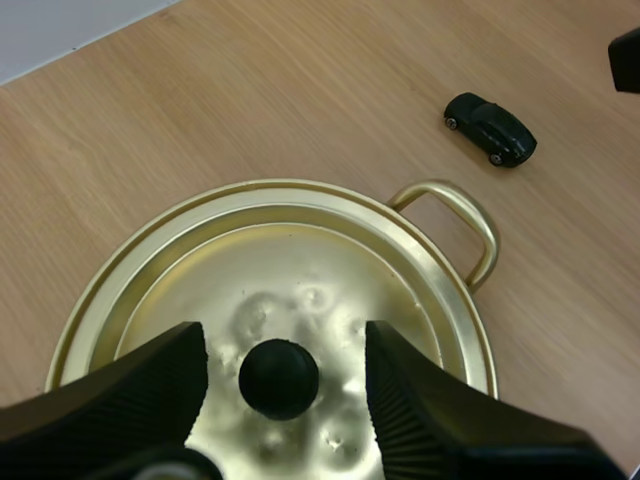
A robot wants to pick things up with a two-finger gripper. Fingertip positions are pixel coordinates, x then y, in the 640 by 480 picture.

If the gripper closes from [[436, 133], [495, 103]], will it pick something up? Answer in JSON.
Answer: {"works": true}

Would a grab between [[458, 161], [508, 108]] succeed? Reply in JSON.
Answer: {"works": true}

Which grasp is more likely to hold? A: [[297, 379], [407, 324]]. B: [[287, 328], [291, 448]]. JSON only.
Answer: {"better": "B", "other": "finger_hits_object"}

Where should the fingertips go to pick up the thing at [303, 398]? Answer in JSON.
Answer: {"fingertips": [[218, 417], [338, 353]]}

